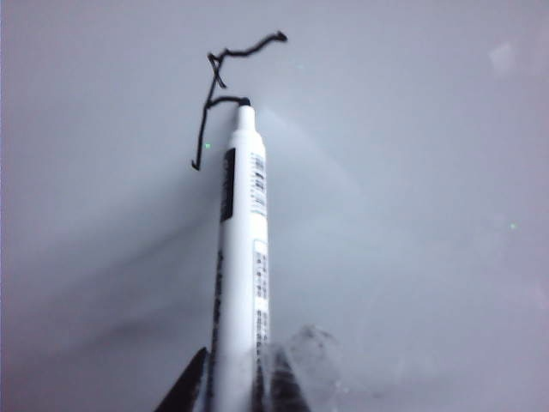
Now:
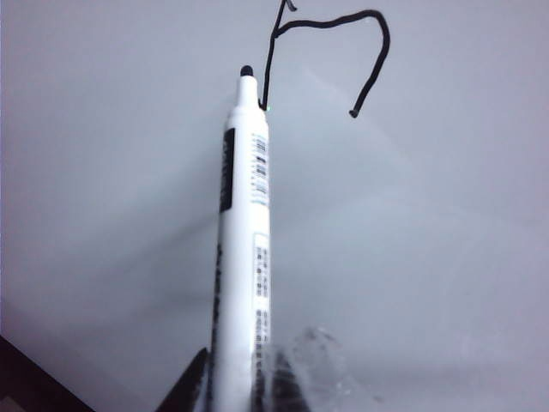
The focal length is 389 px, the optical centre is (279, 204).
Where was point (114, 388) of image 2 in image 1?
out of view
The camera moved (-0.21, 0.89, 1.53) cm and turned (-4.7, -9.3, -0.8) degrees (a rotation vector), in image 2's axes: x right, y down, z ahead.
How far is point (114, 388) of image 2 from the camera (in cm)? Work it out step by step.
Same point in image 1: out of view, so can't triangulate
Estimated depth ≈ 33.6 cm
